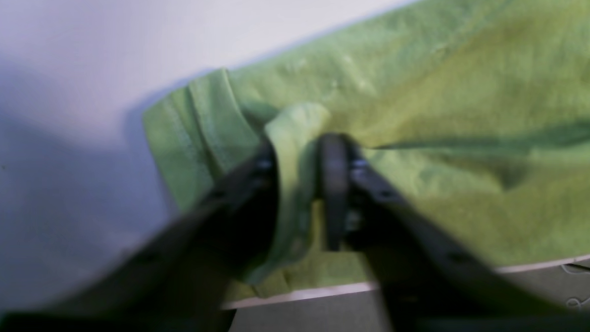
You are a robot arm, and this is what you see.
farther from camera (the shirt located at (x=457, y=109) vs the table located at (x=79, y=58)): The table
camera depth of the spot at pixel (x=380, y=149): 13.2 centimeters
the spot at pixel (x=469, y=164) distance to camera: 12.9 centimeters
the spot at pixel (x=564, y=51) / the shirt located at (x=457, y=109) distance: 5.5 centimeters
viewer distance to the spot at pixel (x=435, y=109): 12.6 centimeters
